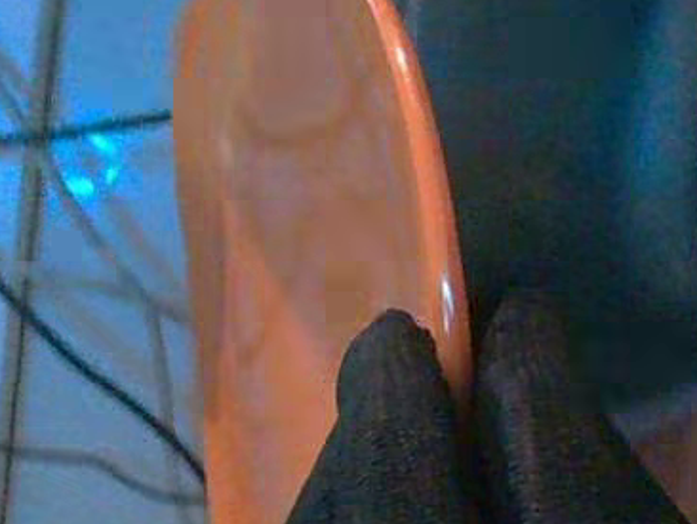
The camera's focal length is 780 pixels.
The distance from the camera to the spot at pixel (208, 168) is 24.0 cm.
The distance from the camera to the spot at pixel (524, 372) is 7.6 cm.
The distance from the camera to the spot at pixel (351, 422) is 7.5 cm.
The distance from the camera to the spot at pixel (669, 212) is 40.0 cm.
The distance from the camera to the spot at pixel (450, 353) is 8.9 cm.
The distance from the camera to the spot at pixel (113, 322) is 49.8 cm.
